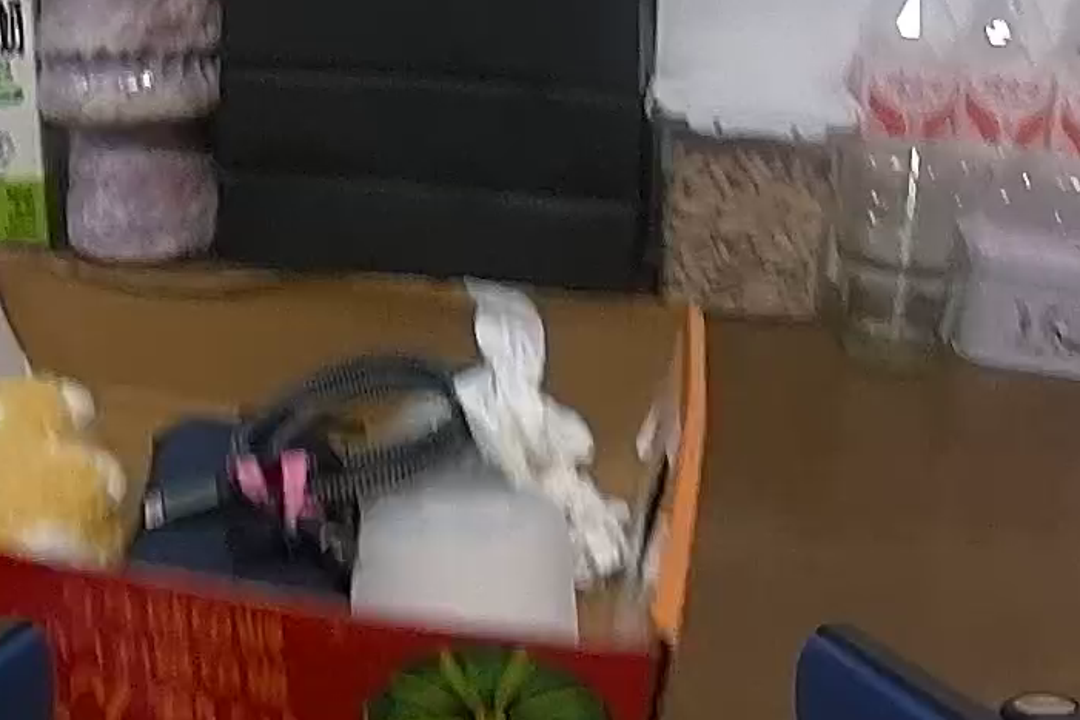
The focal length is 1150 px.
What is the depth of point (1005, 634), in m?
0.352
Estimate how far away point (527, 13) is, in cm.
60.6
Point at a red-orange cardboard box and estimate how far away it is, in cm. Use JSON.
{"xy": [174, 669], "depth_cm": 27.3}
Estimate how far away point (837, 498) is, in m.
0.443
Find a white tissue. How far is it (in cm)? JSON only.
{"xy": [533, 440], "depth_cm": 35.8}
